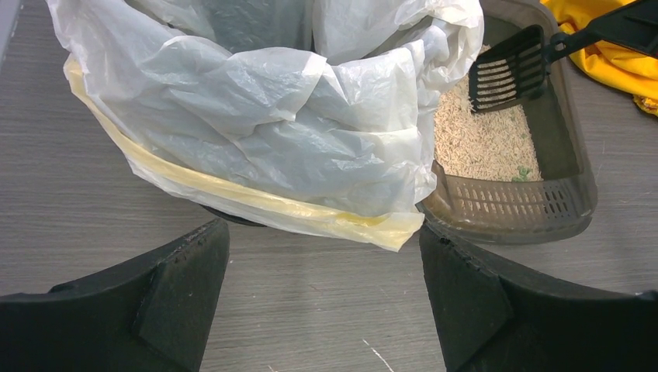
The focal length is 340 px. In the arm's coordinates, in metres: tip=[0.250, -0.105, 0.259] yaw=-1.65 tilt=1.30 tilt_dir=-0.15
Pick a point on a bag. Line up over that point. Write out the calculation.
Bag: at (284, 137)
Where the gripper would land: (275, 292)
Offset right in the picture ≈ -0.019 m (measured in the arm's xy plane; from this camera angle, the point appears right of the landing spot)
Offset up in the picture ≈ 0.053 m
Picture right, in the arm's axes = (cos(yaw), sin(yaw)) = (cos(-1.65), sin(-1.65)) = (-0.079, -0.997)
Picture up, in the arm's axes = (-sin(yaw), cos(yaw)) = (0.997, -0.079)
Move = offset right × picture right + offset up × picture up = -0.019 × (-0.079, -0.997) + 0.053 × (0.997, -0.079) = (0.054, 0.015) m
Target = tip + move = (0.250, -0.105) + (0.054, 0.015) = (0.304, -0.090) m
Distance to move = √(0.054² + 0.015²) = 0.056 m
Lined up before moving (within 0.02 m)? 0.056 ≥ 0.02, so no
